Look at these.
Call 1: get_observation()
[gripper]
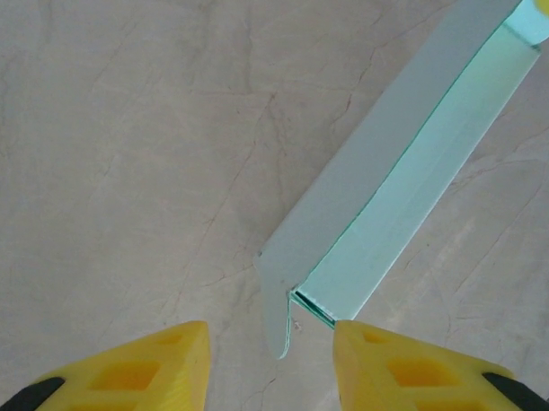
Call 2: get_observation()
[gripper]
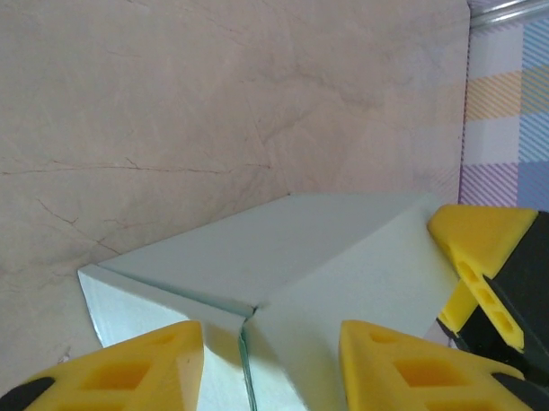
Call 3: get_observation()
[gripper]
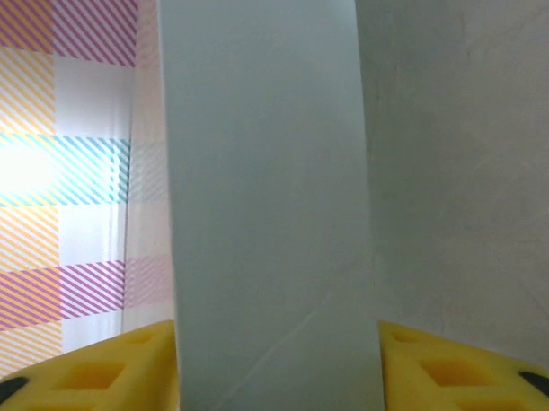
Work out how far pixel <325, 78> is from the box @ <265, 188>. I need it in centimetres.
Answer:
2.6
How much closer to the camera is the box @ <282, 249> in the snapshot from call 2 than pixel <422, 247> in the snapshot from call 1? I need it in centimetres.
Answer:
11.0
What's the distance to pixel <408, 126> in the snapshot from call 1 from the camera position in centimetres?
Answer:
12.4
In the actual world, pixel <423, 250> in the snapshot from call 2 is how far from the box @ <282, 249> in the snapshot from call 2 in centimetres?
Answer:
6.9
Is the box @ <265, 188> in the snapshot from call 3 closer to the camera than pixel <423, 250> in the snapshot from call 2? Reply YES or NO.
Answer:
YES
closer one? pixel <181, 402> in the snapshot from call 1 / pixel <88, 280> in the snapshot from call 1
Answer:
pixel <181, 402> in the snapshot from call 1
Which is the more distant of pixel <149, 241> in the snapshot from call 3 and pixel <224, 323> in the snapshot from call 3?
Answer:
pixel <149, 241> in the snapshot from call 3
